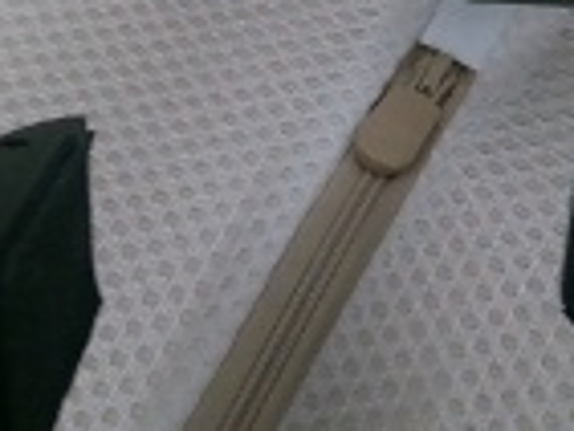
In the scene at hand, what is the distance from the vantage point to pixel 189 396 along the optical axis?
141 millimetres

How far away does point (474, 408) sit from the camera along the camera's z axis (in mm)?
144

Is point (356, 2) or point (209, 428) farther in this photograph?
point (356, 2)

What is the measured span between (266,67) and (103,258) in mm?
45

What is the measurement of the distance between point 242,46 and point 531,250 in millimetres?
62

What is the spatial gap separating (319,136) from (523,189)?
3.7 cm

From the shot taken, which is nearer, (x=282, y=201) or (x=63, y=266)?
(x=63, y=266)

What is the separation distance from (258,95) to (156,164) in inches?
0.86

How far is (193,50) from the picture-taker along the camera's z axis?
0.16 meters

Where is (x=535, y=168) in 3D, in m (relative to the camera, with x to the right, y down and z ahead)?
(0.044, -0.008, 0.157)

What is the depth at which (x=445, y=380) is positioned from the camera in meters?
0.14

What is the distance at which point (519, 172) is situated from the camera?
0.16m

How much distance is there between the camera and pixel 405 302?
14.8 centimetres

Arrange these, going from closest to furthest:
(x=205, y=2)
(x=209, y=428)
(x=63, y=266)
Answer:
1. (x=63, y=266)
2. (x=209, y=428)
3. (x=205, y=2)

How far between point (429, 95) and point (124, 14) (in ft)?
0.19

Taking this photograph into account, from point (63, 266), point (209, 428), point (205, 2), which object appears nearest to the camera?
point (63, 266)

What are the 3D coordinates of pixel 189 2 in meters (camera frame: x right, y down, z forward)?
(-0.018, -0.039, 0.161)

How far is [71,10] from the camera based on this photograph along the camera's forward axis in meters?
0.16

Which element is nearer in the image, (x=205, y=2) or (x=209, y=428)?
(x=209, y=428)

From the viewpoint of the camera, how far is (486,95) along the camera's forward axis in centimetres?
16.0

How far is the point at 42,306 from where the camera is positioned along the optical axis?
0.265 feet

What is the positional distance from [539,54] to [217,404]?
0.283 ft

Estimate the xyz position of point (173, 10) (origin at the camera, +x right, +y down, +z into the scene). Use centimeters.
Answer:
(-2.1, -3.8, 16.0)
